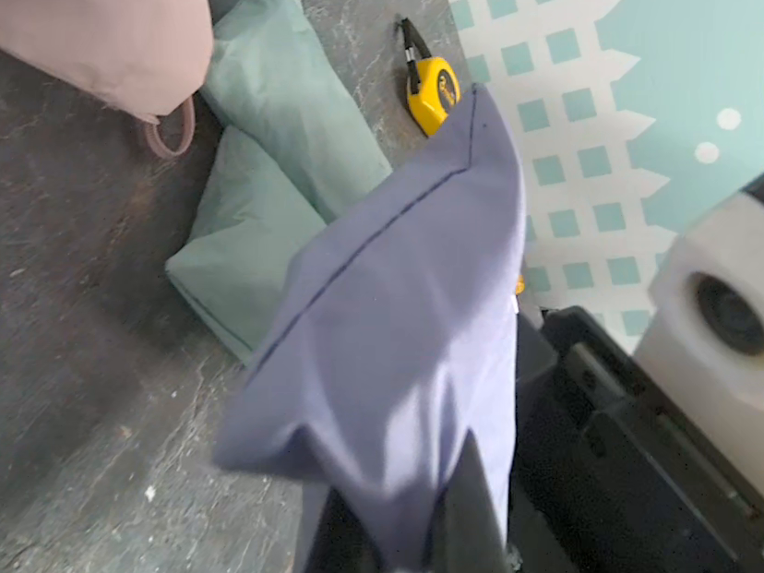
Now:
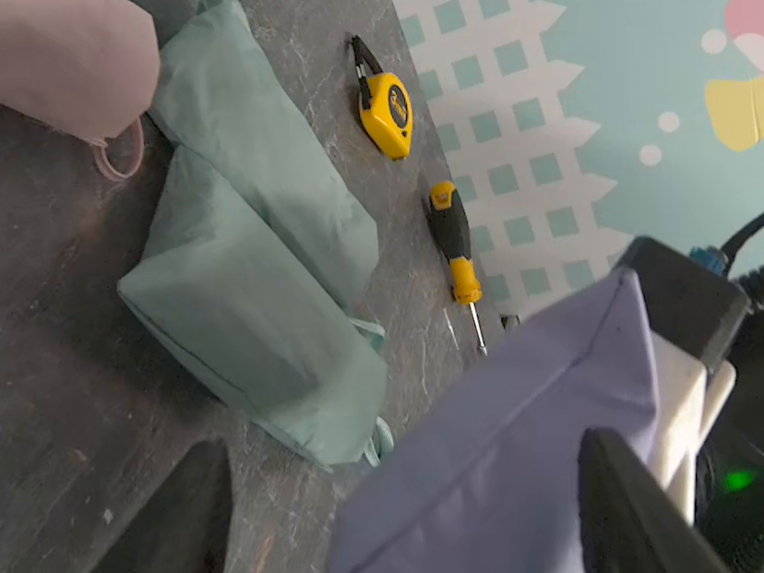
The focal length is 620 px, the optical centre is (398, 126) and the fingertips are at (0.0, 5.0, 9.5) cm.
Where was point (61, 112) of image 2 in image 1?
[114, 86]
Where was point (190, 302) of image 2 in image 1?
[236, 283]
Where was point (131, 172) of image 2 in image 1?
[181, 150]
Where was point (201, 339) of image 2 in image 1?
[246, 321]
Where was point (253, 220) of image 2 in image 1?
[300, 204]
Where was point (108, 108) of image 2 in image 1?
[161, 83]
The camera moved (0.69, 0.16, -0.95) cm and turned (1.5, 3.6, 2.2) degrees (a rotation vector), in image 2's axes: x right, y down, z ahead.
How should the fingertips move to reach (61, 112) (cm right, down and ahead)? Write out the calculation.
Same point in image 1: (114, 86)
Lens distortion: small
Corrected for the turn = (114, 86) rotated by (-1.5, -3.6, -2.2) degrees = (65, 113)
Shift in x = 65 − 61 = 4 px, too small to triangulate
Depth ≈ 21.8 cm
Right of the camera = (x − centre x) × depth ÷ focal length = (61 − 398) × 21.8 ÷ 620 = -11.8 cm
Down from the camera = (y − centre y) × depth ÷ focal length = (112 − 126) × 21.8 ÷ 620 = -0.5 cm
Offset = (right, down, depth) − fingertips = (-11.8, -0.5, 21.8) − (0.0, 5.0, 9.5) = (-11.8, -5.5, 12.3) cm
Between the fingers? no
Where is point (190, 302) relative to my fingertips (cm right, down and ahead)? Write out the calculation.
Same point in image 1: (236, 283)
Lens distortion: small
Corrected for the turn = (236, 283) rotated by (-1.5, -3.6, -2.2) degrees = (199, 311)
Shift in x = 199 − 190 = 9 px, too small to triangulate
Depth ≈ 24.6 cm
Right of the camera ≈ -8.3 cm
Down from the camera ≈ 6.5 cm
Offset = (right, down, depth) − fingertips = (-8.3, 6.5, 24.6) − (0.0, 5.0, 9.5) = (-8.3, 1.5, 15.1) cm
Between the fingers? no
